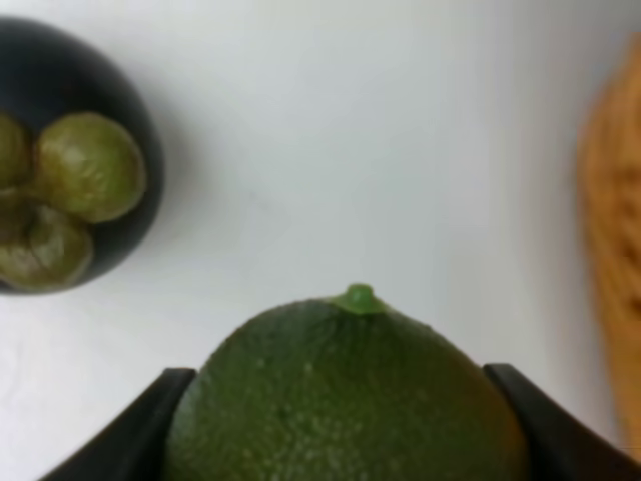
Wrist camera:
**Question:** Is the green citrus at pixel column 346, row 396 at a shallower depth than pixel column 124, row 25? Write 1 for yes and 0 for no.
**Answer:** 1

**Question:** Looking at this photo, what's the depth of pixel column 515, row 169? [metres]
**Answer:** About 0.213 m

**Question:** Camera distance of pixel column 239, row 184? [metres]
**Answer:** About 0.194 m

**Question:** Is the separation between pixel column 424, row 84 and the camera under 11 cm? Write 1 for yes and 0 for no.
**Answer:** 0

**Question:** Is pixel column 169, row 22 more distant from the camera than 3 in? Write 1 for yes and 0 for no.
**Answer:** 1

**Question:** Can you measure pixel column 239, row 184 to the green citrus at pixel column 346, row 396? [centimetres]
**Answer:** About 12.1 cm

